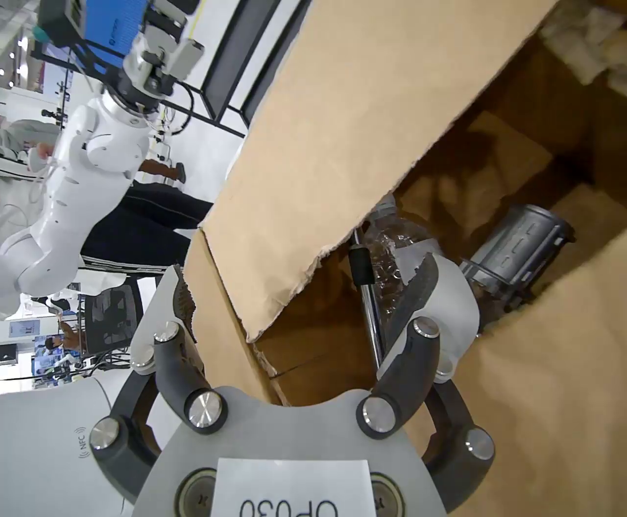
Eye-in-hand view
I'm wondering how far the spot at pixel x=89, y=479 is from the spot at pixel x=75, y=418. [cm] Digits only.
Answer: 8.3
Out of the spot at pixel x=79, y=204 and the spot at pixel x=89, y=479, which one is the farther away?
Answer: spot at pixel x=79, y=204
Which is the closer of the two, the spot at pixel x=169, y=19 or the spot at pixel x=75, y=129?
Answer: spot at pixel x=169, y=19
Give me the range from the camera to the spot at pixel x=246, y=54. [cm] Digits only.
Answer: 97.7
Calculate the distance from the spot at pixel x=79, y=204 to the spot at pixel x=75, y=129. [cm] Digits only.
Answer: 14.1
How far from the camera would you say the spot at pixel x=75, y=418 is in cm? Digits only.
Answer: 31.6
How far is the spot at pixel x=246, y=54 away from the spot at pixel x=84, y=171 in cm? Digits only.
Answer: 96.9
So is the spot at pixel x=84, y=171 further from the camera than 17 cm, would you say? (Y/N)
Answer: Y
